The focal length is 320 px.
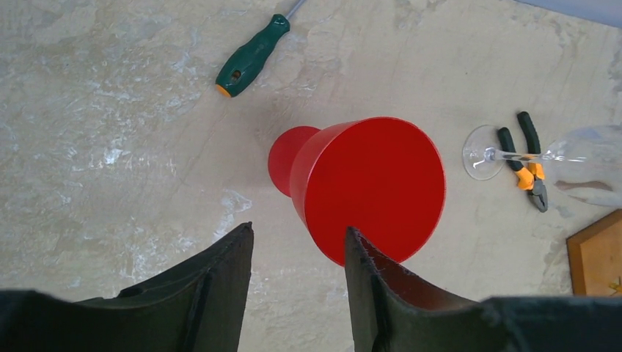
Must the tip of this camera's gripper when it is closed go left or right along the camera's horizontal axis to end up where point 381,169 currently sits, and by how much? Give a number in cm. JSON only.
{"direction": "right", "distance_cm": 4.3}

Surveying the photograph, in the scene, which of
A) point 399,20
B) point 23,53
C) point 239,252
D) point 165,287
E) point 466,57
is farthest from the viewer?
point 466,57

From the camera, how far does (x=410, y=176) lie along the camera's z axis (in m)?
0.173

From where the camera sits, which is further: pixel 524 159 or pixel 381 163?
pixel 524 159

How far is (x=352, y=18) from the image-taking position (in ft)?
1.033

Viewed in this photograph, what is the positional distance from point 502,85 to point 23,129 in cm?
48.8

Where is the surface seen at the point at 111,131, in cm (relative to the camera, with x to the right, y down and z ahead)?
(-17.5, -4.0, 26.8)

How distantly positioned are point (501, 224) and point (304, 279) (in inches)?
10.86

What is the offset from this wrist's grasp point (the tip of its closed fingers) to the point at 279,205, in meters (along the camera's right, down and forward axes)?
(-0.030, 0.003, 0.174)

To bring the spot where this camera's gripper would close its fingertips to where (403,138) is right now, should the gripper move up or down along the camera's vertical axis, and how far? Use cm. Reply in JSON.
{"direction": "up", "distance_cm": 4.6}

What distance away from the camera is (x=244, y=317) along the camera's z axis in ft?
1.086

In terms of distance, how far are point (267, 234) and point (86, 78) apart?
0.684 ft

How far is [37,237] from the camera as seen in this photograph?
264 mm

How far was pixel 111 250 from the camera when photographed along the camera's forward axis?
0.282m

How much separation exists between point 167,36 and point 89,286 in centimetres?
23.3

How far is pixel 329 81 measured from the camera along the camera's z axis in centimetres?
31.8

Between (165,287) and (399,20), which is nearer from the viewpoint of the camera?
(165,287)

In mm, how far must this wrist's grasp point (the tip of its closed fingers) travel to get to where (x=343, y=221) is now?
29

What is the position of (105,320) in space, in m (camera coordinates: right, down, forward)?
(-0.029, 0.020, 0.044)

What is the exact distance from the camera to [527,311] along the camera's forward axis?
3.2cm

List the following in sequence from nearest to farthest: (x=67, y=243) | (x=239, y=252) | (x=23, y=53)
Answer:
1. (x=239, y=252)
2. (x=23, y=53)
3. (x=67, y=243)

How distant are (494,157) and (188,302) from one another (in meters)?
0.416

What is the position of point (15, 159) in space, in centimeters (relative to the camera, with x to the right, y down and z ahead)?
(-24.2, -1.5, 25.1)

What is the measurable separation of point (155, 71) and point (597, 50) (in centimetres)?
54.6

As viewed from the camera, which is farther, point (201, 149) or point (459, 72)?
point (459, 72)

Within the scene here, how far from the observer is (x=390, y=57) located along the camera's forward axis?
33.4 centimetres

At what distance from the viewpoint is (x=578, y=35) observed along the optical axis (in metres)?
0.406
